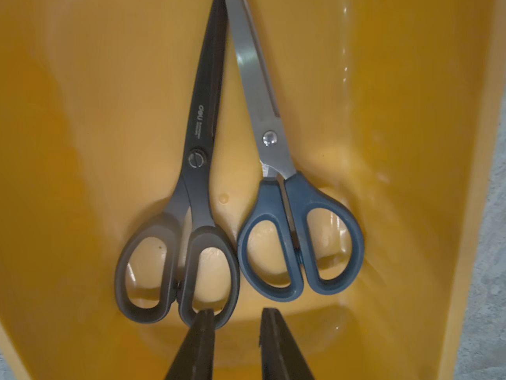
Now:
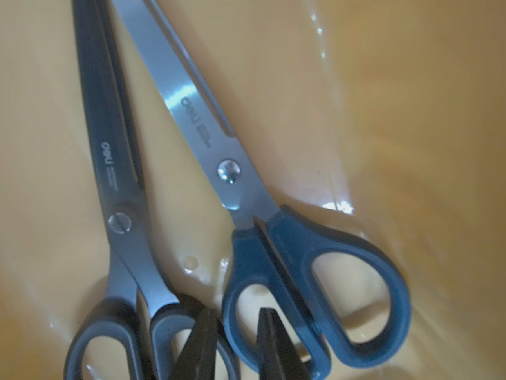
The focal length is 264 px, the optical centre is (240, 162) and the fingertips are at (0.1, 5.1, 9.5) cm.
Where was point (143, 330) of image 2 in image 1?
[183, 238]
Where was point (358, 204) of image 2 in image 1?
[344, 181]
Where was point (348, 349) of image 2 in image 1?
[317, 279]
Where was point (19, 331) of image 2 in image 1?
[93, 220]
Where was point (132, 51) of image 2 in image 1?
[232, 53]
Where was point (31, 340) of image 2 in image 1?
[96, 229]
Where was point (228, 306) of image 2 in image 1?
[247, 229]
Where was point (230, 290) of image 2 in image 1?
[248, 220]
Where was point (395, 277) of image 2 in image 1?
[358, 234]
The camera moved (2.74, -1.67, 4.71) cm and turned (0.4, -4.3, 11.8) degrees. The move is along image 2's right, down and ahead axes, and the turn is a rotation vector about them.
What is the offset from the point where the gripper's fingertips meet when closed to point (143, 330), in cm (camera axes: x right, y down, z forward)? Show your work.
Match in image 1: (183, 238)
Lens distortion: small
Without the rotation = (183, 238) rotated by (-0.4, 4.3, -11.8) degrees = (220, 247)
Disparity in y = 247 - 330 = -83 px
Pixels from centre = 247 - 162 = 85 px
Depth = (focal length * move down - pixels from centre * move ahead) / disparity = (264 * (-1.67) - 85 * 4.71) / (-83) = (-440.88 - 400.35) / (-83) = -841.23 / (-83) = 10.1 cm
Right of the camera: about -3.7 cm
Down from the camera: about 6.0 cm
Offset = (right, down, depth) - fingertips = (-3.7, 6.0, 10.1) - (0.1, 5.1, 9.5) = (-3.8, 0.9, 0.6) cm
Would the fingertips close on that exact spot? maybe
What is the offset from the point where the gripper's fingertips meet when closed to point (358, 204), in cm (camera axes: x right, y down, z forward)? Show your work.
Match in image 1: (344, 181)
Lens distortion: small
Without the rotation = (344, 181) rotated by (-0.4, 4.3, -11.8) degrees = (369, 159)
Disparity in y = 159 - 204 = -45 px
Pixels from centre = 159 - 162 = -3 px
Depth = (focal length * move down - pixels from centre * move ahead) / disparity = (264 * (-1.67) - (-3) * 4.71) / (-45) = (-440.88 - (-14.13)) / (-45) = -426.75 / (-45) = 9.5 cm
Right of the camera = (x - centre x) * depth / focal length = (358 - 240) * 9.5 / 264 = 4.2 cm
Down from the camera = (y - centre y) * depth / focal length = (204 - 162) * 9.5 / 264 = 1.5 cm
Offset = (right, down, depth) - fingertips = (4.2, 1.5, 9.5) - (0.1, 5.1, 9.5) = (4.1, -3.6, 0.0) cm
Would the fingertips close on that exact spot? no
